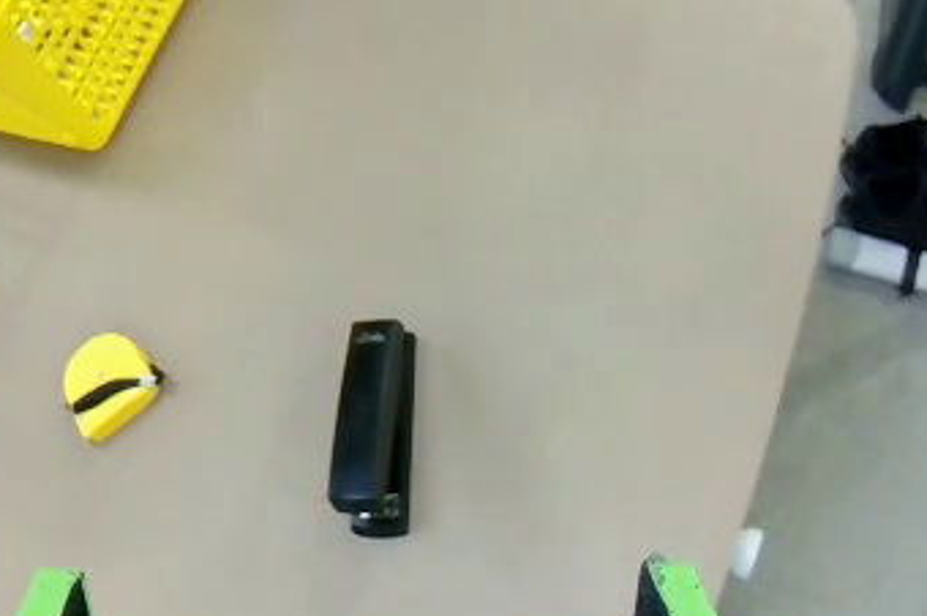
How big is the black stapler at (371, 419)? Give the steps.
True size ≈ 12.0 cm
Edge pixels: (366, 535), (376, 320)
Apparent size = √((376 − 366)² + (535 − 320)²) = 215 px
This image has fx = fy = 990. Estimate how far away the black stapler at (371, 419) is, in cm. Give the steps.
Depth = focal length × true size / apparent size = 990 × 12.0 / 215 = 55.3 cm
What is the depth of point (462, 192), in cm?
61.0
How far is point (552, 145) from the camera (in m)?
0.603
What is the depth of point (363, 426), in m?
0.526
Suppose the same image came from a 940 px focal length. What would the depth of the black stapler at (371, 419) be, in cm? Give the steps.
Depth = focal length × true size / apparent size = 940 × 12.0 / 215 = 52.5 cm
